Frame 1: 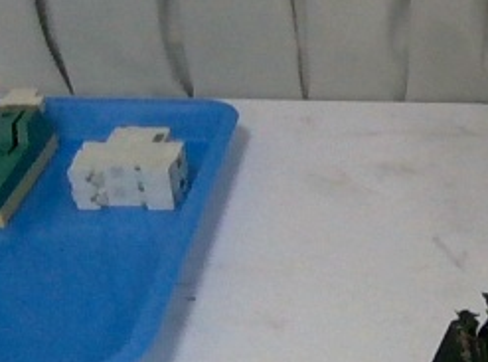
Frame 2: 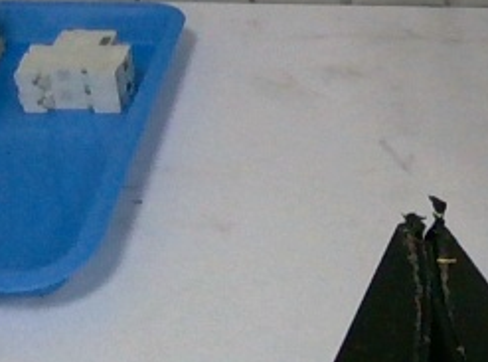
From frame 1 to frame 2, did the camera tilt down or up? down
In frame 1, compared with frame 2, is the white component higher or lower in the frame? lower
